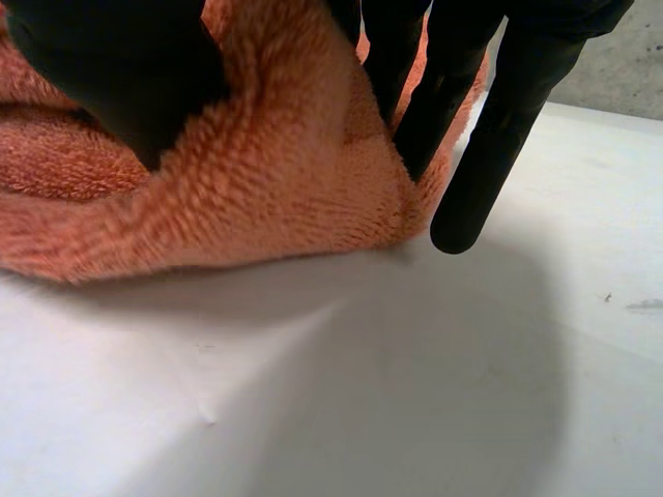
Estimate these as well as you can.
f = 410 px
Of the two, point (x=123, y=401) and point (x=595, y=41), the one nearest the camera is point (x=123, y=401).
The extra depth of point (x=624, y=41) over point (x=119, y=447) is 34.1 cm.
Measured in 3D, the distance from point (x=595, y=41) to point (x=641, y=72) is 6.7 cm.
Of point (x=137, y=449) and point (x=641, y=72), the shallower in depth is point (x=137, y=449).
